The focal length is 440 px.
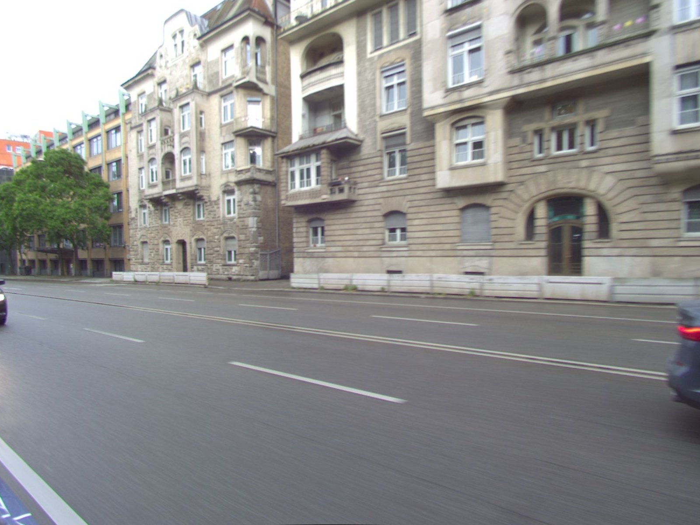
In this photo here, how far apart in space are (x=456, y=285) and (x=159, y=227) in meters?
29.5

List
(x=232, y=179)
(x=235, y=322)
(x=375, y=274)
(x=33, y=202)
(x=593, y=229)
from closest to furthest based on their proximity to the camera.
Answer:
(x=235, y=322), (x=593, y=229), (x=375, y=274), (x=232, y=179), (x=33, y=202)

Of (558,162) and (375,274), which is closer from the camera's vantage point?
(558,162)

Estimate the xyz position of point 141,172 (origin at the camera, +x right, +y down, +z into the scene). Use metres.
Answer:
(-19.57, -8.20, 40.22)

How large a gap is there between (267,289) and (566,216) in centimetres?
1519

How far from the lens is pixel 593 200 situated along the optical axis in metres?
16.9

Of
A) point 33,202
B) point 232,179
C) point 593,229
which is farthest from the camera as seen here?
point 33,202

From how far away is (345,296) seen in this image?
756 inches

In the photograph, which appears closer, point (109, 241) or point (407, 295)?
point (407, 295)

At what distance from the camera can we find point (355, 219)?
2394 cm

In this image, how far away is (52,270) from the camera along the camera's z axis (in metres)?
71.1

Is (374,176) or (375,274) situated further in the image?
(374,176)

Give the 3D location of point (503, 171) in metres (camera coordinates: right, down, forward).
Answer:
(6.32, -3.64, 18.29)

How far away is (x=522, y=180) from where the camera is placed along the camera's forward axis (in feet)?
60.1

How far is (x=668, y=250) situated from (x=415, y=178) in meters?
10.5

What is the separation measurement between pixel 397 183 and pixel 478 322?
1278 centimetres

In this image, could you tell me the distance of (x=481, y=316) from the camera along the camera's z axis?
1151 centimetres

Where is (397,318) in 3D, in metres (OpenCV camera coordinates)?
(1.23, 1.41, 11.37)

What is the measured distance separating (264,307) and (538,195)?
11743 millimetres

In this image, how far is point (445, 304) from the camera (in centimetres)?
1478

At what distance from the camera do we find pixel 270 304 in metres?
15.8

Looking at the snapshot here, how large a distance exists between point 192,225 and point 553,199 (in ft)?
86.4

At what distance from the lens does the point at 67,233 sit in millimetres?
44446
